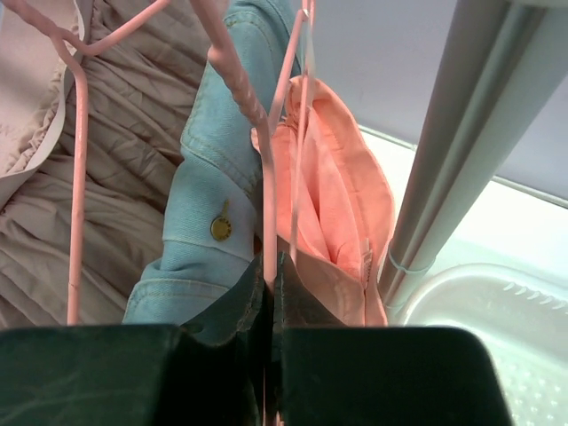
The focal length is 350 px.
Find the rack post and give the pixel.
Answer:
(453, 133)

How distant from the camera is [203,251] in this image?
23.0 centimetres

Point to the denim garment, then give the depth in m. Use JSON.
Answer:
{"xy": [209, 160], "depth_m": 0.240}

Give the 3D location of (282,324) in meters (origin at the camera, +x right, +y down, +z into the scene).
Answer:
(-0.001, 0.024, 0.076)

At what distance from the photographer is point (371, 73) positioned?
0.506m

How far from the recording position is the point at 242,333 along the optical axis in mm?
67

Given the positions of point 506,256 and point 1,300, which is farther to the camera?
point 506,256

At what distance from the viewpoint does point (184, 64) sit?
0.304 m

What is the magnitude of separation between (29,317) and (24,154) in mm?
106

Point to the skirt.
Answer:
(333,204)

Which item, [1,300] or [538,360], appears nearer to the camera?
[1,300]

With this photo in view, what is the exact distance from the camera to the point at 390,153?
585 millimetres

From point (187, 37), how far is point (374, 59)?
0.930 feet

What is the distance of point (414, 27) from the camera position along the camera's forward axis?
0.410 m

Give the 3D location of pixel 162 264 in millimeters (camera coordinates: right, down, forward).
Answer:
(-81, 32, 230)

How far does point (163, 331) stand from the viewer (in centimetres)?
3.4

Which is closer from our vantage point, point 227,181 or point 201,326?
point 201,326

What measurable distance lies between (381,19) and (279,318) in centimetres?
44.7

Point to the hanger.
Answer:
[267, 213]

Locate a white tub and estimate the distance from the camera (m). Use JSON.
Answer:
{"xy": [497, 328], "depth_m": 0.437}

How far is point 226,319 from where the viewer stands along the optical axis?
8.0 centimetres

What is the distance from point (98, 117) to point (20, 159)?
0.062 metres
